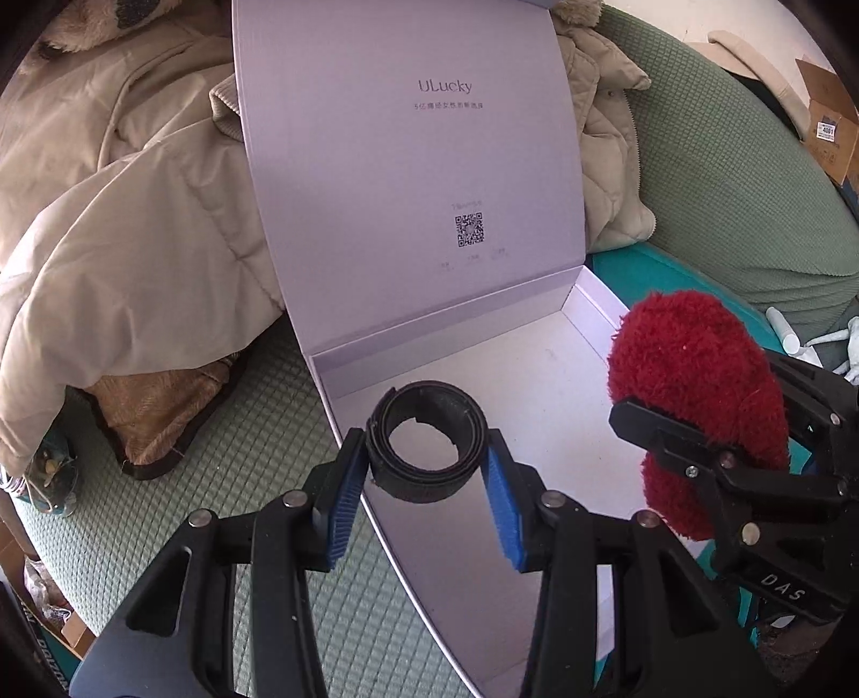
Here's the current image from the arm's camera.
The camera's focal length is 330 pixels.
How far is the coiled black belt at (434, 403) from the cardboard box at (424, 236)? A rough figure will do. 100 millimetres.
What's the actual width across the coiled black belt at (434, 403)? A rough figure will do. 42 millimetres.
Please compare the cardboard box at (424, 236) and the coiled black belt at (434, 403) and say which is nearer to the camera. The coiled black belt.
